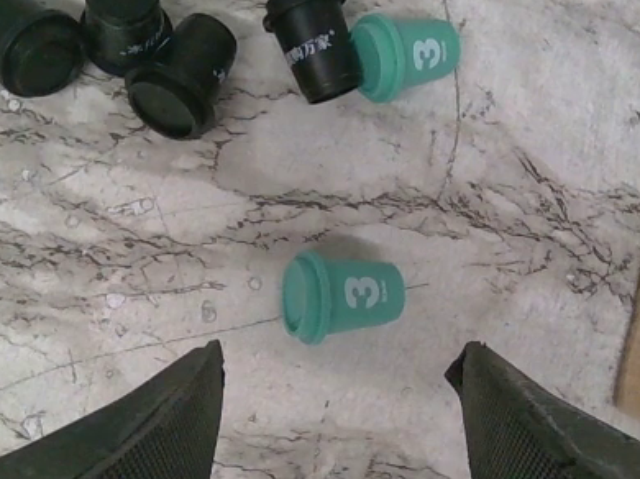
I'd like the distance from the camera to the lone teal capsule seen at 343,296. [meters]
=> 0.241 m
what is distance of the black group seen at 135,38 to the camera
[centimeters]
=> 24.5 cm
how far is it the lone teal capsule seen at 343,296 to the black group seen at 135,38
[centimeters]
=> 12.2 cm
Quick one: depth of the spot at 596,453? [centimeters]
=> 8.1 cm
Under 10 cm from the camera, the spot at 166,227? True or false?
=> false
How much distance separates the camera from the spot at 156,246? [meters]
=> 0.263 m
